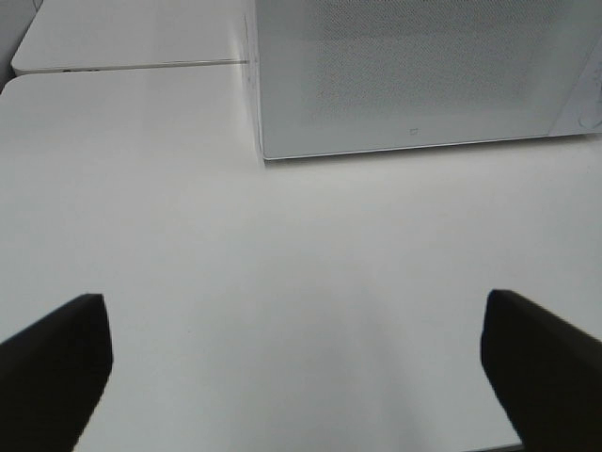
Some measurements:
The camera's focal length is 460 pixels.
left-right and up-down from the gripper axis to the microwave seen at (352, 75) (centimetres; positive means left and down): -5.6, -3.0
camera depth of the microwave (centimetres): 44.7
